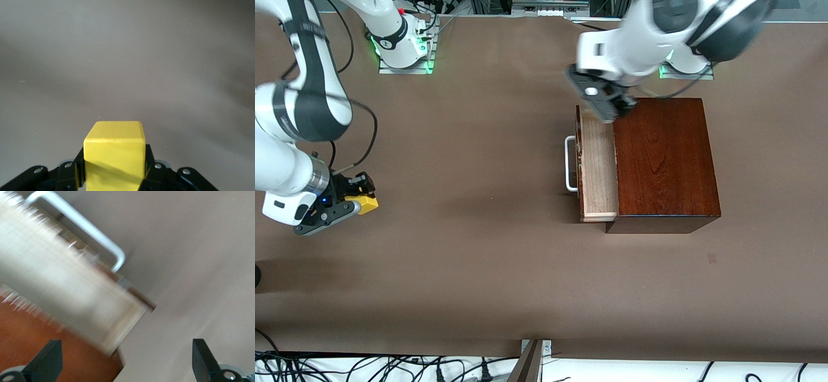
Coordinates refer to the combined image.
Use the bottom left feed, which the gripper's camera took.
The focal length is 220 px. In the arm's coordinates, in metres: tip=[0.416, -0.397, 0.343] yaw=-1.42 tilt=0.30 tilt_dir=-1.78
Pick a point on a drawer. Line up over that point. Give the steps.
Drawer: at (43, 267)
Going straight down, the gripper lands at: (92, 263)
Offset right in the picture ≈ -0.087 m
Offset up in the picture ≈ 0.020 m
Picture right, in the arm's axes = (cos(yaw), sin(yaw)) = (cos(-1.42), sin(-1.42)) = (0.150, -0.989)
Picture up, in the arm's axes = (-sin(yaw), cos(yaw)) = (0.989, 0.150)
Move = offset right × picture right + offset up × picture up = -0.087 × (0.150, -0.989) + 0.020 × (0.989, 0.150) = (0.007, 0.089) m
New position = tip + move = (0.416, -0.397) + (0.007, 0.089) = (0.423, -0.308) m
Distance to move = √(0.007² + 0.089²) = 0.089 m
Lined up already (within 0.02 m)? 0.089 ≥ 0.02, so no
